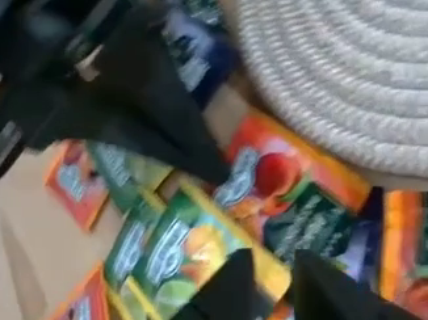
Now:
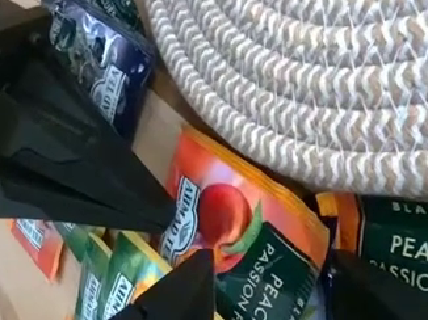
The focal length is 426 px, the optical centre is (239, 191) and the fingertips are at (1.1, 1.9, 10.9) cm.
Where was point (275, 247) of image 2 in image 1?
[319, 198]
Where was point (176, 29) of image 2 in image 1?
[262, 41]
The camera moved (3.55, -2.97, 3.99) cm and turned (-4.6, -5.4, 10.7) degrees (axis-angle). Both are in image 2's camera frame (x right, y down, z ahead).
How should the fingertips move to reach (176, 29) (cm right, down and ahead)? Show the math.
Same point in image 1: (262, 41)
Lens distortion: small
Without the rotation = (262, 41) rotated by (4.6, 5.4, -10.7) degrees = (271, -5)
Parallax in x = 271 − 176 = 95 px
Pixels from centre = 271 − 239 = 32 px
Depth = (focal length × move right − pixels from centre × move ahead) / parallax = (426 × 3.55 − 32 × 3.99) / 95 = (1512.3 − 127.68) / 95 = 1384.62 / 95 = 14.6 cm
Right of the camera = (x − centre x) × depth / focal length = (176 − 239) × 14.6 / 426 = -2.2 cm
Down from the camera = (y − centre y) × depth / focal length = (29 − 191) × 14.6 / 426 = -5.6 cm
Offset = (right, down, depth) − fingertips = (-2.2, -5.6, 14.6) − (1.1, 1.9, 10.9) = (-3.3, -7.5, 3.7) cm
Is that point where the fingertips would close? no
